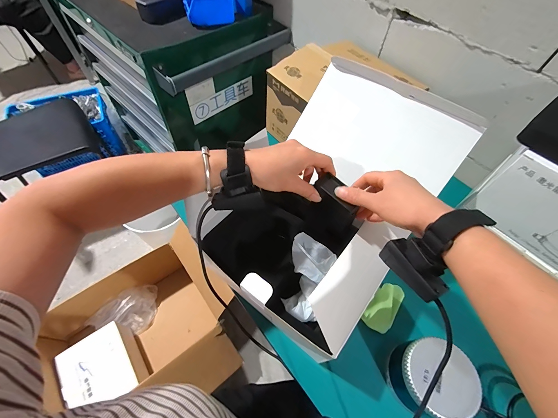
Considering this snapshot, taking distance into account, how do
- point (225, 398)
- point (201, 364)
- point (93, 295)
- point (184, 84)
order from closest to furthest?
point (225, 398)
point (184, 84)
point (201, 364)
point (93, 295)

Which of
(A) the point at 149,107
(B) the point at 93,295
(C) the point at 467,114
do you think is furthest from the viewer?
(A) the point at 149,107

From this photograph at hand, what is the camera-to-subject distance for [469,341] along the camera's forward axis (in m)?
0.44

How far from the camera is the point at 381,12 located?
0.60 metres

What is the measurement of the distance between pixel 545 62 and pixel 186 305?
1306 mm

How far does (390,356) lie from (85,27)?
1.41 meters

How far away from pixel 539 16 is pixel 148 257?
1230 millimetres

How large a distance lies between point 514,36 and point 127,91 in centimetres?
140.7

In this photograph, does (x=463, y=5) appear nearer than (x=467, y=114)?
No

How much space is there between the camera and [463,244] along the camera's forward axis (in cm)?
23.1

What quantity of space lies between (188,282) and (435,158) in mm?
1103

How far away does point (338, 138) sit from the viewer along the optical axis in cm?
48.3

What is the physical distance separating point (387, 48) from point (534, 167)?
1.464ft

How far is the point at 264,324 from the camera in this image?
448 millimetres

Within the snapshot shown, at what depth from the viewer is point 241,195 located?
353 mm

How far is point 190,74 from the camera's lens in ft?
2.26

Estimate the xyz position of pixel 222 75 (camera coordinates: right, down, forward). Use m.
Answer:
(-0.183, -0.428, 0.831)

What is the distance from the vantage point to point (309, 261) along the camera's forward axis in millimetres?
399

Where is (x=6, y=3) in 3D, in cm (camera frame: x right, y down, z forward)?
(-157.3, -118.4, 149.2)

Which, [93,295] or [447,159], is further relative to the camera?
[93,295]

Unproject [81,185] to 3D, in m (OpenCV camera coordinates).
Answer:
(-0.203, -0.024, 0.266)

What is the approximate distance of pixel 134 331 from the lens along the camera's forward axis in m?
1.09

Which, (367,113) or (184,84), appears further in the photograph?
(184,84)
